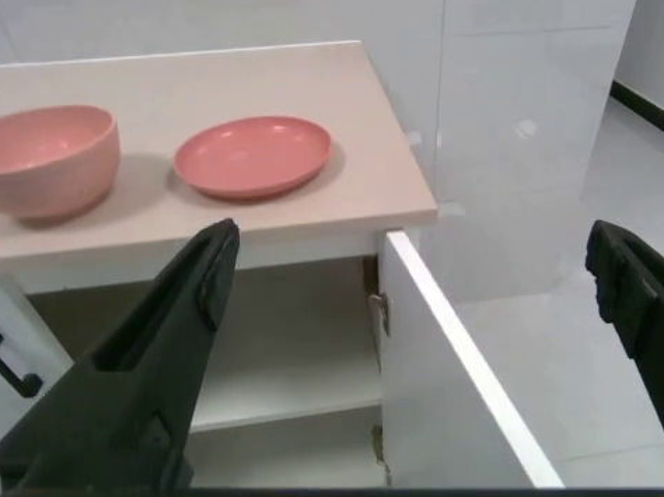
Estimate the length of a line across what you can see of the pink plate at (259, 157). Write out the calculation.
Physical size: about 15.9 cm
Edges: (175, 157), (327, 157)
Apparent size = 327 - 175 = 152 px
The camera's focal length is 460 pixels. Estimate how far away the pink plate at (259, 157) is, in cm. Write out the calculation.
Depth = focal length * physical size / apparent size = 460 * 15.9 / 152 = 48.1 cm
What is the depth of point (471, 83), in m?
0.969
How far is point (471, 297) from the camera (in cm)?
140.5
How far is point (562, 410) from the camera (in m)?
1.015
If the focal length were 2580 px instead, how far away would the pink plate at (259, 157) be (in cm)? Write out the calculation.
Depth = focal length * physical size / apparent size = 2580 * 15.9 / 152 = 269.9 cm
